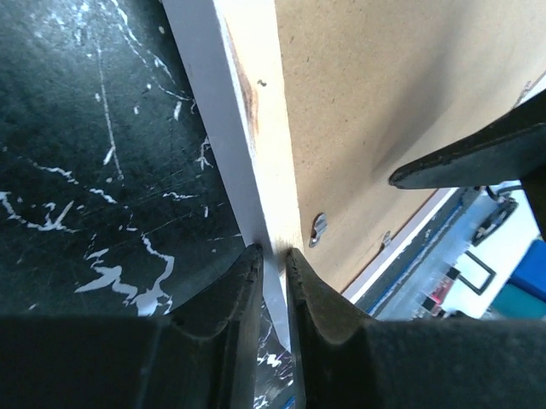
Tell me the distance from the viewpoint to point (310, 232). Answer in cm. Leave out the unit.

18

How far off is point (58, 166) from whoever took this picture? Answer in cm. Leave out the unit.

8

Estimate the real-world distance between point (310, 232) and point (58, 166). Answer in cm. Leave out the unit.

12

What's the 3D distance point (288, 105) to point (395, 182)? Answer in cm. Leave out the unit.

9

How much depth separates point (10, 319) from point (395, 182)? Answer in cm. Leave out the unit.

15

Estimate the distance between the camera and point (288, 105). Answer in cm. Leave out the unit.

12

what is distance between point (184, 38) and point (417, 34)
Answer in cm. Leave out the unit.

11

